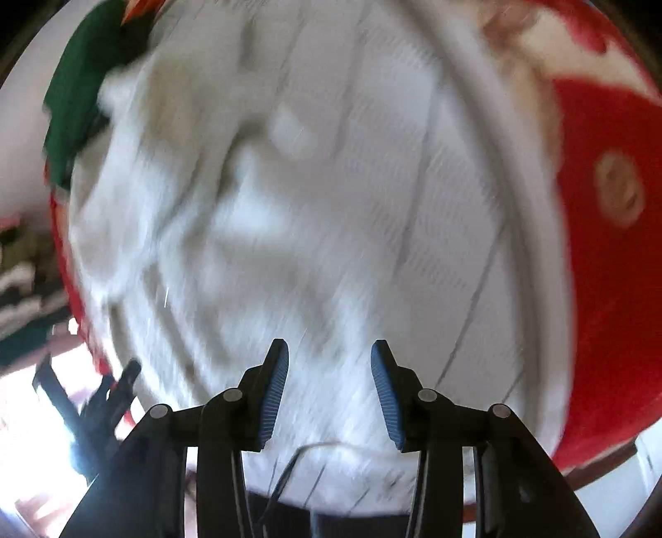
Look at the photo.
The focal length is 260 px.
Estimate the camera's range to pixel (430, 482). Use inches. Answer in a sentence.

The depth of pixel (430, 482) is 1.7 in.

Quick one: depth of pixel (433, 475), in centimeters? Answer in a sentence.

Relative to the camera, pixel (433, 475) sits at a depth of 4.6 cm.

